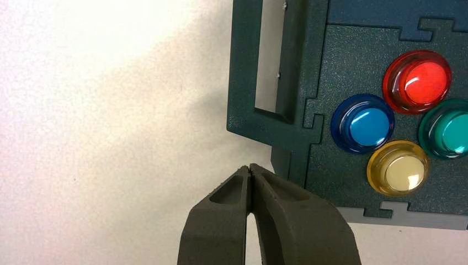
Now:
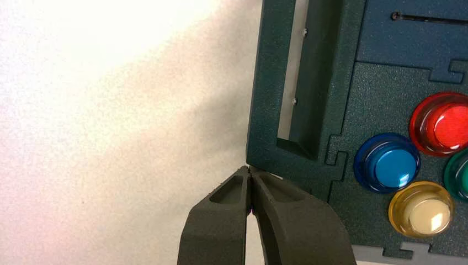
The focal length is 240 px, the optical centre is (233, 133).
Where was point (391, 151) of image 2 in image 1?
[365, 111]
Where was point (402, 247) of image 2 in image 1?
[382, 206]
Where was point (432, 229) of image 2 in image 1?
[409, 186]
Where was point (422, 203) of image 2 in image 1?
[397, 162]
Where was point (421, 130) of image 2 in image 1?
[394, 89]
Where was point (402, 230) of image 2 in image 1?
[380, 189]
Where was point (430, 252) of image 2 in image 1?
[408, 210]
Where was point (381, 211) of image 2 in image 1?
[359, 171]
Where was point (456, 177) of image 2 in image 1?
[430, 135]
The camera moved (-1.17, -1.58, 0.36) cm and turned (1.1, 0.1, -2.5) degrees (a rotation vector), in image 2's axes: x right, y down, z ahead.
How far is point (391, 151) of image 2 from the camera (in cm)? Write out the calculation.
Same point in image 1: (365, 111)
Lens distortion: small
With the camera's turn undone = (365, 111) rotated by (-1.1, -0.1, 2.5) degrees = (365, 121)
Disparity in y = 121 - 151 = -30 px
Pixels from centre = 121 - 133 = -12 px
Depth = (focal length · move down - pixels from centre · move ahead) / disparity = (240 · (-1.58) - (-12) · 0.36) / (-30) = (-379.2 - (-4.32)) / (-30) = -374.88 / (-30) = 12.5 cm
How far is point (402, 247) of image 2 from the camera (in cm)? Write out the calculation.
Same point in image 1: (382, 206)
Lens distortion: small
With the camera's turn undone = (382, 206) rotated by (-1.1, -0.1, 2.5) degrees = (379, 217)
Disparity in y = 217 - 247 = -30 px
Pixels from centre = 217 - 133 = 84 px
Depth = (focal length · move down - pixels from centre · move ahead) / disparity = (240 · (-1.58) - 84 · 0.36) / (-30) = (-379.2 - 30.24) / (-30) = -409.44 / (-30) = 13.6 cm
